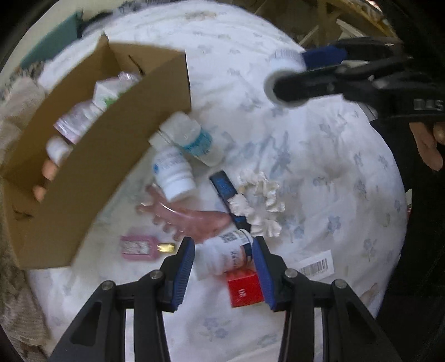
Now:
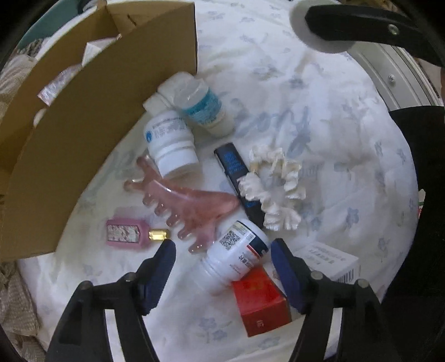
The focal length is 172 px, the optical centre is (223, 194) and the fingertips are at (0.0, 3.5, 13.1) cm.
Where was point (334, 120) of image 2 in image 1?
[312, 140]
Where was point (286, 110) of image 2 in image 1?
[268, 137]
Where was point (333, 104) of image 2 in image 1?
[311, 125]
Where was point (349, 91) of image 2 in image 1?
[328, 109]
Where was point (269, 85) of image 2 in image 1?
[254, 116]
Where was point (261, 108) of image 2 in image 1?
[247, 138]
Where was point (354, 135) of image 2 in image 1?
[332, 151]
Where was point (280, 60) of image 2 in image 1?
[263, 90]
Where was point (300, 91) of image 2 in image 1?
[280, 118]
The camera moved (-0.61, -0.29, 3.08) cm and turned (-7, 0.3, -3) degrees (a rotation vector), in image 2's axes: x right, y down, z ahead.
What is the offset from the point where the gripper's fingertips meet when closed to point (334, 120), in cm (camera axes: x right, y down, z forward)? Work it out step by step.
Same point in image 1: (312, 140)
Lens distortion: too large to triangulate
Estimated depth ≈ 13.8 cm
Right of the camera ≈ 11.6 cm
Down from the camera ≈ -7.7 cm
From the fingertips = (right, down, depth) - fingertips = (11.6, -7.7, 13.8) - (0.0, 3.5, 13.1) = (11.6, -11.2, 0.7) cm
Between the fingers? no
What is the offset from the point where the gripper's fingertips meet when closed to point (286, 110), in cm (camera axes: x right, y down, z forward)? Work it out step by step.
Same point in image 1: (268, 137)
Lens distortion: too large to triangulate
Estimated depth ≈ 13.7 cm
Right of the camera ≈ 5.8 cm
Down from the camera ≈ -7.8 cm
From the fingertips = (right, down, depth) - fingertips = (5.8, -7.8, 13.7) - (0.0, 3.5, 13.1) = (5.8, -11.3, 0.6) cm
Between the fingers? no
